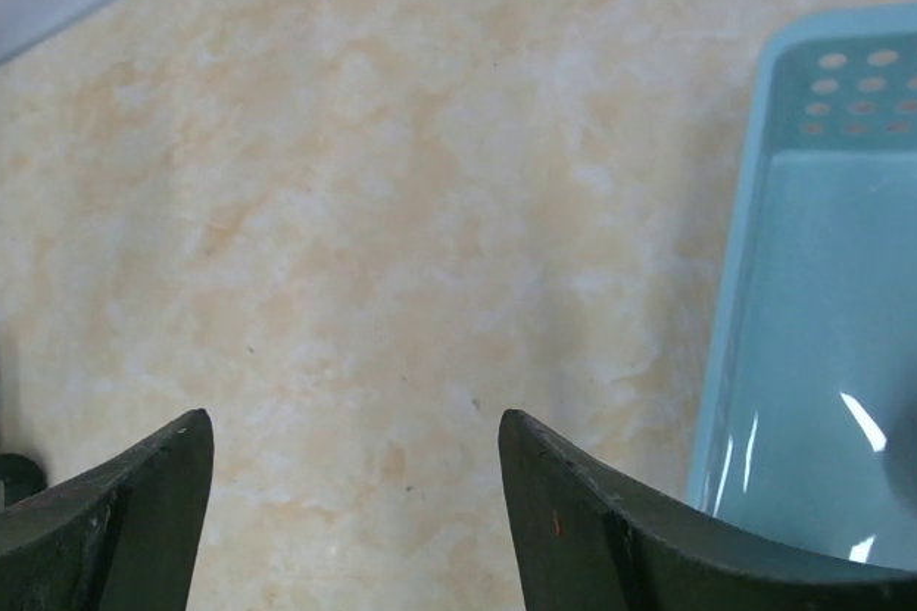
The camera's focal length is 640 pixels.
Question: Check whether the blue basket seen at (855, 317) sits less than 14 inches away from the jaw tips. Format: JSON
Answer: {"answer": true}

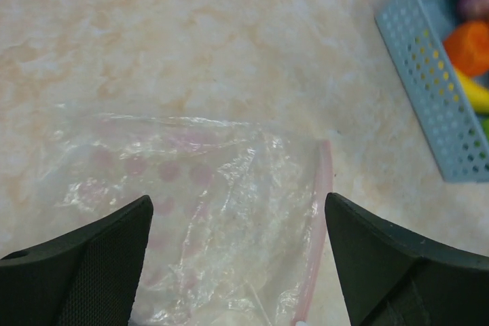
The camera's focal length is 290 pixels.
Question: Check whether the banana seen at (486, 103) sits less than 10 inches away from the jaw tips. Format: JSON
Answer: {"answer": false}

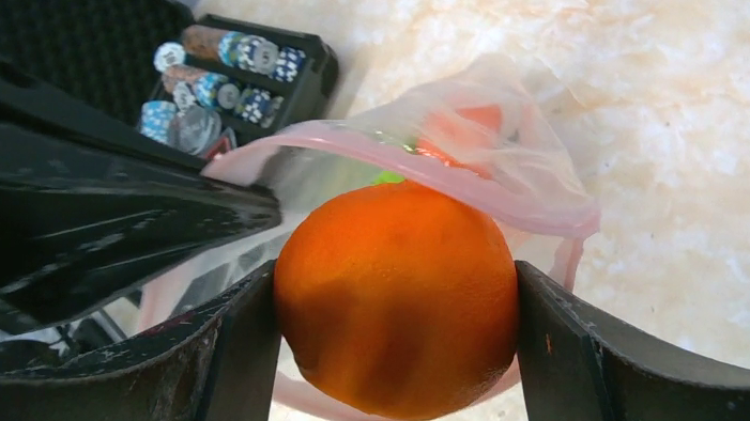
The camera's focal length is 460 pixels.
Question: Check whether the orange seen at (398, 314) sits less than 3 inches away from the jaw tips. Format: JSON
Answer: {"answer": true}

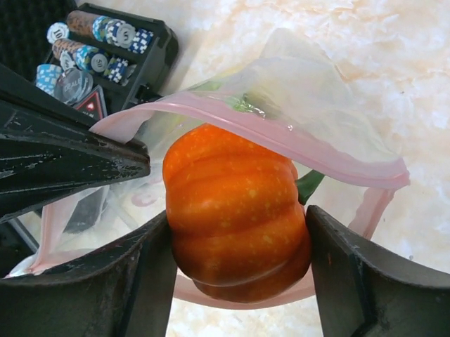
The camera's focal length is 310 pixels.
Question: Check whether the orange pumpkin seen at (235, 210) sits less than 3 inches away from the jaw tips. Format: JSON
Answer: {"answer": true}

